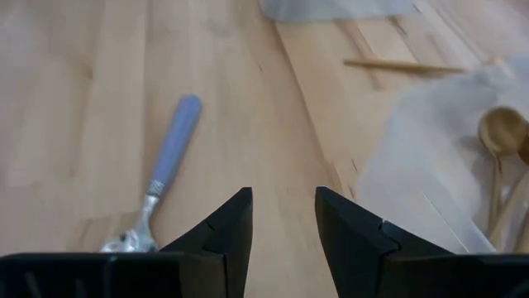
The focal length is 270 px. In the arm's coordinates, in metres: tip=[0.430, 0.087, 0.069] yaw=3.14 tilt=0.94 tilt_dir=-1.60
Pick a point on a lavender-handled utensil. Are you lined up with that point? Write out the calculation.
Lavender-handled utensil: at (135, 241)
Spot straight below the gripper: (274, 244)
Gap right in the image ≈ -0.084 m
Gap up in the image ≈ -0.003 m
Image right, in the arm's axes = (cos(yaw), sin(yaw)) = (cos(3.14), sin(3.14)) = (-1.000, 0.002)
Image up, in the arm's axes = (-sin(yaw), cos(yaw)) = (-0.002, -1.000)
Move = gap right · image right + gap up · image up = -0.084 · (-1.000, 0.002) + (-0.003) · (-0.002, -1.000) = (0.084, 0.003) m
New position = tip + move = (0.430, 0.087) + (0.084, 0.003) = (0.514, 0.090) m
Distance to move = √(0.084² + 0.003²) = 0.084 m
Lined up (within 0.02 m)? 0.084 ≥ 0.02, so no
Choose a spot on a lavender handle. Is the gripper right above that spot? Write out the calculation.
Lavender handle: at (190, 104)
Spot straight below the gripper: (274, 244)
Gap right in the image ≈ -0.069 m
Gap up in the image ≈ 0.110 m
Image right, in the arm's axes = (cos(yaw), sin(yaw)) = (cos(3.14), sin(3.14)) = (-1.000, 0.002)
Image up, in the arm's axes = (-sin(yaw), cos(yaw)) = (-0.002, -1.000)
Move = gap right · image right + gap up · image up = -0.069 · (-1.000, 0.002) + 0.110 · (-0.002, -1.000) = (0.069, -0.110) m
New position = tip + move = (0.430, 0.087) + (0.069, -0.110) = (0.499, -0.023) m
Distance to move = √(0.069² + (-0.110)²) = 0.130 m
Lined up (within 0.02 m)? 0.130 ≥ 0.02, so no
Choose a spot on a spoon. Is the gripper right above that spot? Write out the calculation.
Spoon: at (502, 132)
Spot straight below the gripper: (274, 244)
Gap right in the image ≈ 0.181 m
Gap up in the image ≈ 0.082 m
Image right, in the arm's axes = (cos(yaw), sin(yaw)) = (cos(3.14), sin(3.14)) = (-1.000, 0.002)
Image up, in the arm's axes = (-sin(yaw), cos(yaw)) = (-0.002, -1.000)
Move = gap right · image right + gap up · image up = 0.181 · (-1.000, 0.002) + 0.082 · (-0.002, -1.000) = (-0.181, -0.082) m
New position = tip + move = (0.430, 0.087) + (-0.181, -0.082) = (0.249, 0.005) m
Distance to move = √((-0.181)² + (-0.082)²) = 0.199 m
Lined up (within 0.02 m)? 0.199 ≥ 0.02, so no
